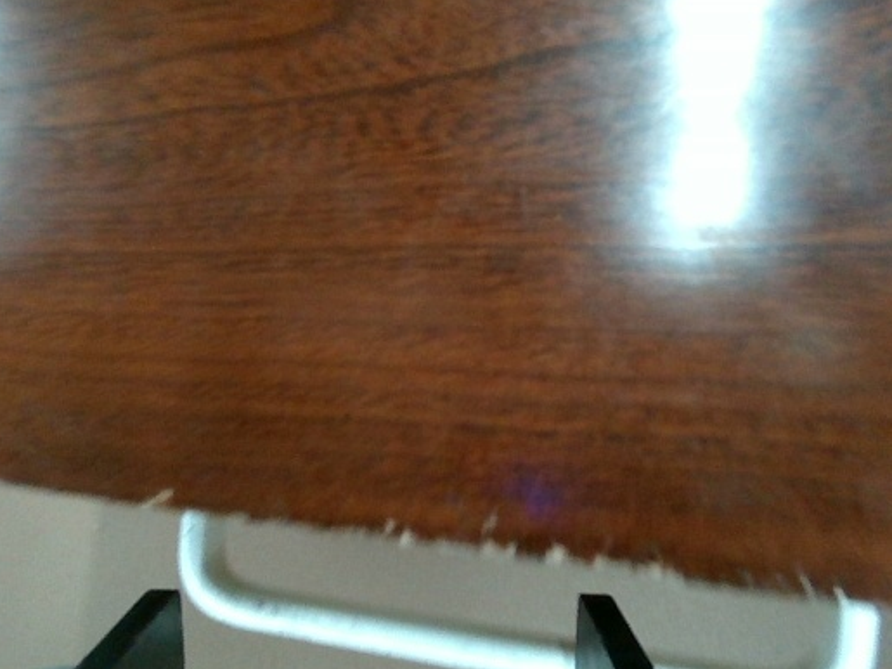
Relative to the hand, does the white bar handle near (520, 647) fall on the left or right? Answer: right
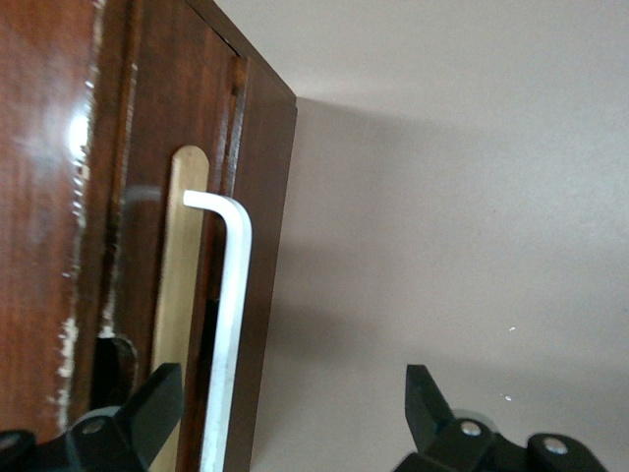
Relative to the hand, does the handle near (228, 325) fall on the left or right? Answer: left
